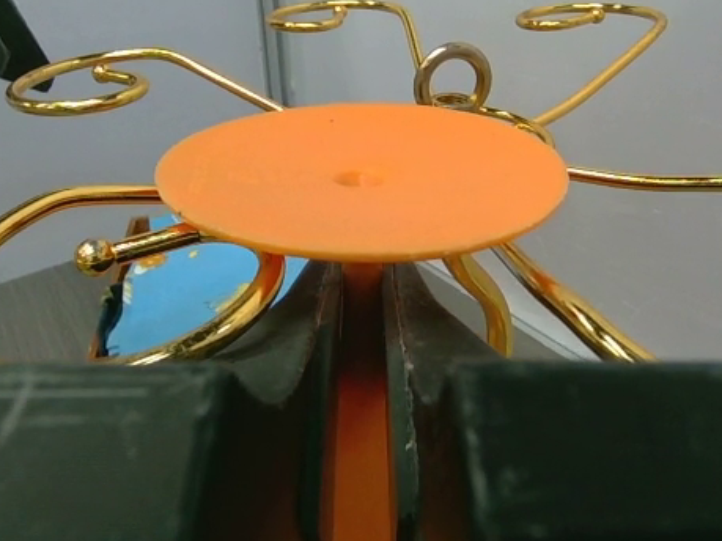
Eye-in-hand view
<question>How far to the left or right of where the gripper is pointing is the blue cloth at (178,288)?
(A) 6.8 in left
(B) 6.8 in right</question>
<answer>A</answer>
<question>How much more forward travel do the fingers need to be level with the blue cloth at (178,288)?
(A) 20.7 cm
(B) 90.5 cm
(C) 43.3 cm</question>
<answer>A</answer>
